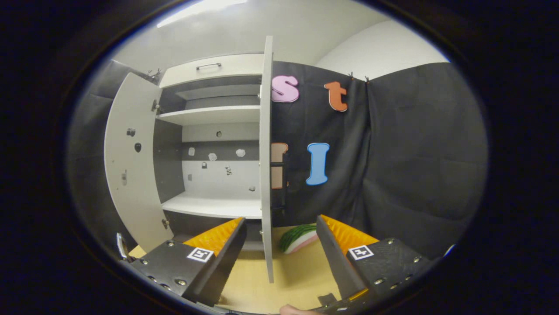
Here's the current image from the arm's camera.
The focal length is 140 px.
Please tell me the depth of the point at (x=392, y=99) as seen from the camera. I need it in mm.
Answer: 669 millimeters
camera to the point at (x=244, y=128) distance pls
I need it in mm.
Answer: 718 millimeters
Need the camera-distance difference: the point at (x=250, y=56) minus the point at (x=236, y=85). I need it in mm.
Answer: -99 millimeters
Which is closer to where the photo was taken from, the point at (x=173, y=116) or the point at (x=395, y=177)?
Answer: the point at (x=173, y=116)
